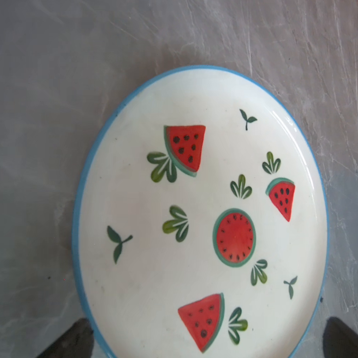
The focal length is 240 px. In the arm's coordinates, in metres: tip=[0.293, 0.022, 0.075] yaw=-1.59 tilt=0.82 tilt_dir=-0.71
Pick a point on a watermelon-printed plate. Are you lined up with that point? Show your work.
Watermelon-printed plate: at (198, 230)
Where the gripper would land, going straight down: (154, 300)
Offset right in the picture ≈ 0.029 m
Offset up in the picture ≈ 0.038 m
Picture right, in the arm's axes = (cos(yaw), sin(yaw)) = (cos(-1.59), sin(-1.59)) = (-0.019, -1.000)
Picture up, in the arm's axes = (-sin(yaw), cos(yaw)) = (1.000, -0.019)
Move = offset right · picture right + offset up · picture up = 0.029 · (-0.019, -1.000) + 0.038 · (1.000, -0.019) = (0.037, -0.030) m
New position = tip + move = (0.293, 0.022) + (0.037, -0.030) = (0.330, -0.008) m
Distance to move = √(0.037² + (-0.030)²) = 0.048 m
Lined up (within 0.02 m)? 0.048 ≥ 0.02, so no
